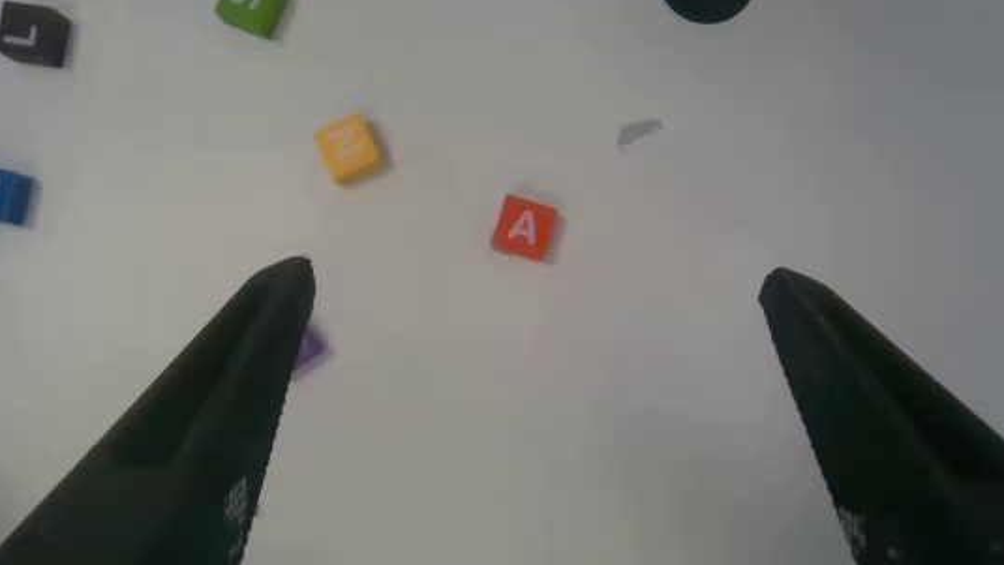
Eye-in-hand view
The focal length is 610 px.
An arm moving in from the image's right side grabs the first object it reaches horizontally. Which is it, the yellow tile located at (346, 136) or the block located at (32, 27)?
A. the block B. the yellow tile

B. the yellow tile

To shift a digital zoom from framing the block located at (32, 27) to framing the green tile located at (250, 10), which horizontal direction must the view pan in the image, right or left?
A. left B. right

B. right

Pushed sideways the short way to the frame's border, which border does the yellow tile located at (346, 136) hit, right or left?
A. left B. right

A. left

